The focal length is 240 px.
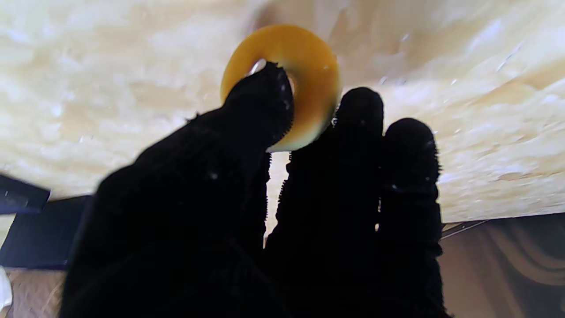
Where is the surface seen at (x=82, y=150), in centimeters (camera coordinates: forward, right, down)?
(19.6, -16.2, -1.0)

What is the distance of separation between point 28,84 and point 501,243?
2.389ft

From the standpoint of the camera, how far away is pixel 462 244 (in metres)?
0.51

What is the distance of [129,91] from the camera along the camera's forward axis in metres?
0.14

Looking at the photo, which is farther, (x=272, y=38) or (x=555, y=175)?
(x=555, y=175)

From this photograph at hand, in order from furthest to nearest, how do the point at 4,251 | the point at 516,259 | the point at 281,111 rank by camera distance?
1. the point at 516,259
2. the point at 4,251
3. the point at 281,111

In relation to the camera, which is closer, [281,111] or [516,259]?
[281,111]

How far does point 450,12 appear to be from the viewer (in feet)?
0.34

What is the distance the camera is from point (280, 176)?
0.834 ft

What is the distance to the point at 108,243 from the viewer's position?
4.8 centimetres

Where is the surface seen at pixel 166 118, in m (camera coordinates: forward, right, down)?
(0.161, -0.076, -0.030)

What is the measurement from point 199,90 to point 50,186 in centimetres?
24.8

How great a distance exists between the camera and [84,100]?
0.14 meters

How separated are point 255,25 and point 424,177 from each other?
0.09 m

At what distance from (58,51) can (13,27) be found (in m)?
0.02

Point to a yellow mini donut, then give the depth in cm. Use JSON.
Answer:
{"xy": [308, 57], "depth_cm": 9.8}

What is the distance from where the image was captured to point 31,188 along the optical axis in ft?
0.84

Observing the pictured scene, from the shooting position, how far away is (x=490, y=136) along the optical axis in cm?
19.9
